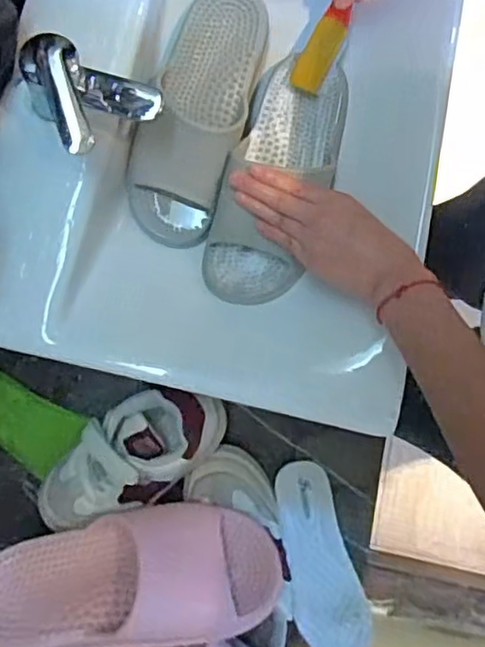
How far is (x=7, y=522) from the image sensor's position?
0.639 m

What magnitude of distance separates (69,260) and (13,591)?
261 mm

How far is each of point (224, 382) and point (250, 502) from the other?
14.2cm

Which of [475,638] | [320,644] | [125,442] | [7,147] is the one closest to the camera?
[7,147]

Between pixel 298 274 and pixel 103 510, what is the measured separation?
0.276m

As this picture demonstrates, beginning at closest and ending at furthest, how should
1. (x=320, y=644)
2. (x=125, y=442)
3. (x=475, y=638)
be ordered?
(x=125, y=442)
(x=320, y=644)
(x=475, y=638)

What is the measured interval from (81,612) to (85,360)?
0.191 meters

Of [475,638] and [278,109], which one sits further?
[475,638]

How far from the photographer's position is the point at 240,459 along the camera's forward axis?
2.090 feet

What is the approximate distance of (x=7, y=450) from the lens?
0.639 m

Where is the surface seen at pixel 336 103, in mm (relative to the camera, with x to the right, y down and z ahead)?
(94, -218, 562)

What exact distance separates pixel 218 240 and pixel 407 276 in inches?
7.18

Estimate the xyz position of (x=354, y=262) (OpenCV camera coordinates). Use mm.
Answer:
(93, -54, 503)

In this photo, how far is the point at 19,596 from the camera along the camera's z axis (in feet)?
1.768

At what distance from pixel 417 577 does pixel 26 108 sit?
1.065m

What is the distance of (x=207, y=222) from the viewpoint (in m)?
0.582

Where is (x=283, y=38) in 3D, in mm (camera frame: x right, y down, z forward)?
(44, -303, 587)

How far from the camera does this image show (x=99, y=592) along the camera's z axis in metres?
0.553

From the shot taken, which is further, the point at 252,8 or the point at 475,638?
the point at 475,638

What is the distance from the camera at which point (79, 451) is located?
604 millimetres

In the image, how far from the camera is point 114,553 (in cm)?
56.9

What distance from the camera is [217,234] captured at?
571mm
